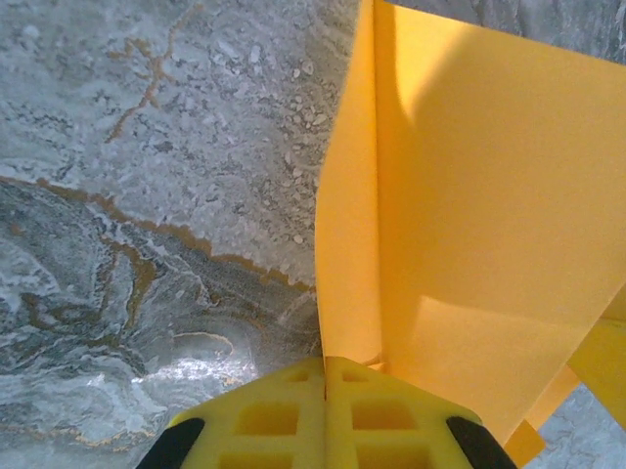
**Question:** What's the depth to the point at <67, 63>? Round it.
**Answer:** ~7 cm.

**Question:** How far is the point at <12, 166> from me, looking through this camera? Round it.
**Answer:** ~7 cm.

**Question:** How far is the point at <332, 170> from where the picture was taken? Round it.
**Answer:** ~10 cm.

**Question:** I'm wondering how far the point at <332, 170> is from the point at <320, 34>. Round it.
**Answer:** ~3 cm.

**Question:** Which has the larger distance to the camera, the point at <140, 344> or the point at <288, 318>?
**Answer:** The point at <288, 318>.

